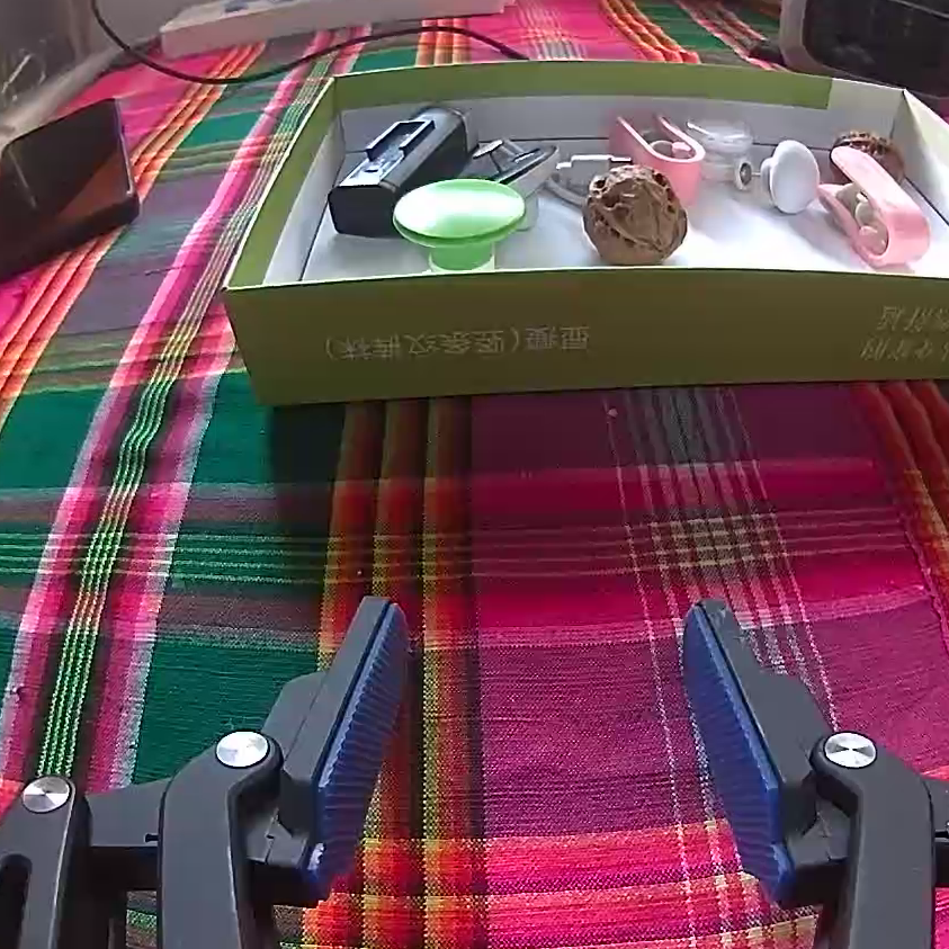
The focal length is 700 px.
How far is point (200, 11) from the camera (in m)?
0.404
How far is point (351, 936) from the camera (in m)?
0.089
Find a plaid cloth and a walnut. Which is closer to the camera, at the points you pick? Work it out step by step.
Plaid cloth: at (39, 537), depth ≈ 13.8 cm
Walnut: at (634, 216), depth ≈ 18.5 cm
Comparison: 13.8 < 18.5
Closer to the camera: plaid cloth
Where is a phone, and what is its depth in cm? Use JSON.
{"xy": [65, 186], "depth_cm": 24.2}
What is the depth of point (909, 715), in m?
0.114
